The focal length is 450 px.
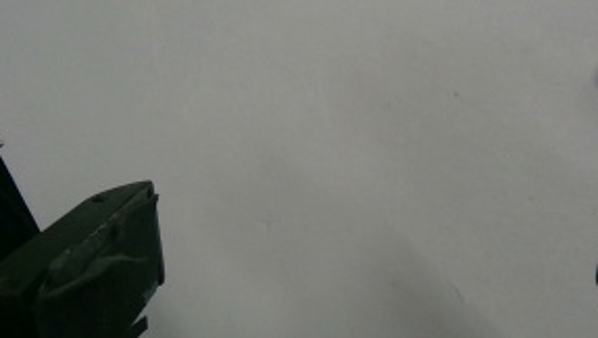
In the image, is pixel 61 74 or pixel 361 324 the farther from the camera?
pixel 61 74

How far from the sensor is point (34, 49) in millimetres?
218

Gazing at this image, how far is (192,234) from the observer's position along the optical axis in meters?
0.165

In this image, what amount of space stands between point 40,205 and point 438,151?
0.152 metres

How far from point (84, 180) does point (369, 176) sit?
110mm

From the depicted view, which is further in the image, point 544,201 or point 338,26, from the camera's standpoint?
point 338,26

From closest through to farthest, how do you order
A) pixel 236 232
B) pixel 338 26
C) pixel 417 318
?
pixel 417 318 < pixel 236 232 < pixel 338 26

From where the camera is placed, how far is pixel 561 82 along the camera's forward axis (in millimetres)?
171

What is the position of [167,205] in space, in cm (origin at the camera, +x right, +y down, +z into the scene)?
(-4.8, 1.4, 17.1)

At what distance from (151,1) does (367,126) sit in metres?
0.125

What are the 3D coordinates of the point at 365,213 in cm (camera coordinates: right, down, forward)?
(2.4, 1.6, 15.9)

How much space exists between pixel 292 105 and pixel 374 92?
3.3cm

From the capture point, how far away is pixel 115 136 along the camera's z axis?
18.9cm

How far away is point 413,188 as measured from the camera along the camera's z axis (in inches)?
6.31

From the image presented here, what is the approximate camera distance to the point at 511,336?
0.133m

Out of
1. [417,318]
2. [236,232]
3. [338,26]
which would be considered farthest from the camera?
[338,26]

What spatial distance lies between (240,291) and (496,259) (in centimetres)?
8.6

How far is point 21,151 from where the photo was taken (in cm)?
19.2

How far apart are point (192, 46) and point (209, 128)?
0.045 meters

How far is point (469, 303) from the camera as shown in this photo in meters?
0.140

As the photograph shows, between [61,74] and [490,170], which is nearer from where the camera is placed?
[490,170]

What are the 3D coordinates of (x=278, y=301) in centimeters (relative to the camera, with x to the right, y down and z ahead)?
(-0.7, 4.4, 14.9)

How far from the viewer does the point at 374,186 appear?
163 millimetres
